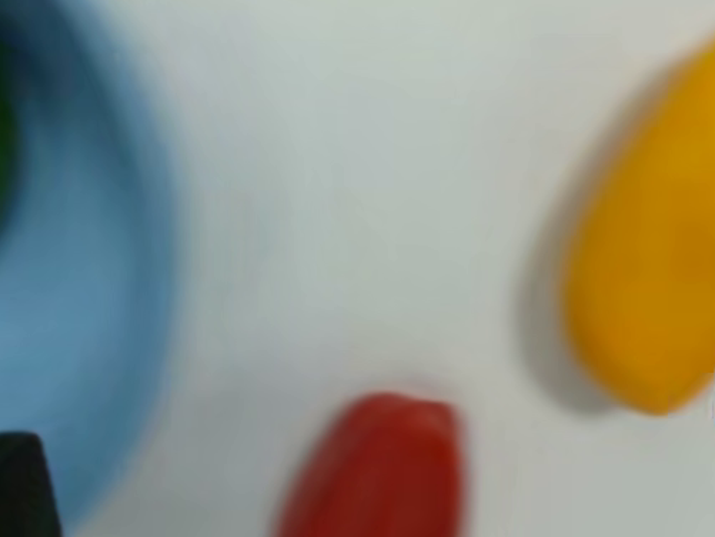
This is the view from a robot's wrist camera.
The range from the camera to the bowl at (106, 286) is 31.8 centimetres.
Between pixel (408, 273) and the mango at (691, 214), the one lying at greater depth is pixel (408, 273).
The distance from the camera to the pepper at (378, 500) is 30.2 centimetres.
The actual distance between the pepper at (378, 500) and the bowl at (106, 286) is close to 12.5 centimetres.
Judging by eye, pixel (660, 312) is 28.4 centimetres from the camera.
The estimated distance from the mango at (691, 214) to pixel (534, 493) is 12.6 centimetres.
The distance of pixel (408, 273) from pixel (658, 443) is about 11.5 centimetres.
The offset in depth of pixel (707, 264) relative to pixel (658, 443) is -5.6 centimetres.
